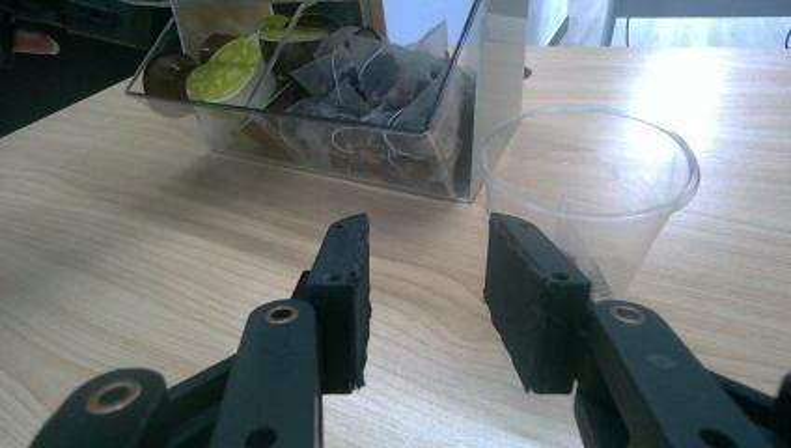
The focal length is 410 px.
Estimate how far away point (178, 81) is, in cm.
31.4
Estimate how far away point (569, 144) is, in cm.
16.7
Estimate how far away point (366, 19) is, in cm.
31.4
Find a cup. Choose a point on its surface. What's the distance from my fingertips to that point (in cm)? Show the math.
Where the fingertips would meet: at (426, 247), depth ≈ 11.2 cm
Cup: at (588, 172), depth ≈ 16.8 cm
Ahead = object depth - fingertip depth = 16.8 - 11.2 = 5.6 cm
Right of the fingertips ≈ 7.2 cm
Down from the fingertips ≈ -2.8 cm
Distance = √(ahead² + right² + down²) = √(5.6² + 7.2² + (-2.8)²) = 9.5 cm
